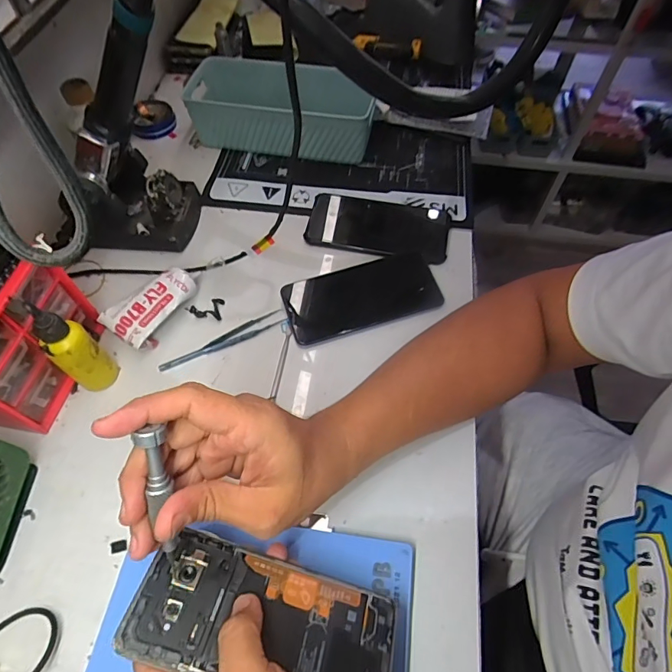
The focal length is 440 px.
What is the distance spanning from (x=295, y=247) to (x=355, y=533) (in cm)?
31.7

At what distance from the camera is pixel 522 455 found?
0.540 m

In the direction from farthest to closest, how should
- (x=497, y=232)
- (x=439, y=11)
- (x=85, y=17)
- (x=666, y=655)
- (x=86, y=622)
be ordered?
(x=497, y=232)
(x=439, y=11)
(x=85, y=17)
(x=86, y=622)
(x=666, y=655)

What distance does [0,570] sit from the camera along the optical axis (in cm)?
34.0

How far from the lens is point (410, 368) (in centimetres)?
35.4

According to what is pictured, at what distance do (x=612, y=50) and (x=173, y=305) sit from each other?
146.3 centimetres

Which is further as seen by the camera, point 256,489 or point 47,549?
point 47,549

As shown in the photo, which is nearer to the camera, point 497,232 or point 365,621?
point 365,621

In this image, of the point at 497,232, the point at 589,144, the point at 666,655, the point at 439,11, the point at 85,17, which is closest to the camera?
the point at 666,655

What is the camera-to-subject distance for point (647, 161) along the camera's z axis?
54.31 inches

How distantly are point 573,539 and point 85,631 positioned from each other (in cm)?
39.0

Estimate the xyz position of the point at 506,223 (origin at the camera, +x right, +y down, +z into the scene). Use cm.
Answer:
(59.4, -39.4, 153.9)

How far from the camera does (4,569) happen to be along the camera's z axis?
347 millimetres

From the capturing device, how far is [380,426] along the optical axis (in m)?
0.314

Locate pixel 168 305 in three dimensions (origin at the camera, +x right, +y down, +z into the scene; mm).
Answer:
(-168, -31, 443)

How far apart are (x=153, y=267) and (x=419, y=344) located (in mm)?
315

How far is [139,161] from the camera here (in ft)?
1.692

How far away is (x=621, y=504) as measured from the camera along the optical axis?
35.4cm

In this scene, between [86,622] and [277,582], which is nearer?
[277,582]

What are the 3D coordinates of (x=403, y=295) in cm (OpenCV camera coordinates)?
(7.3, -4.4, 47.8)

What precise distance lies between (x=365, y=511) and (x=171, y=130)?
0.588 meters

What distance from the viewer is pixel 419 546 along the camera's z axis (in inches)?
13.97

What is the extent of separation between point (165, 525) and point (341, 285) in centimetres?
30.6
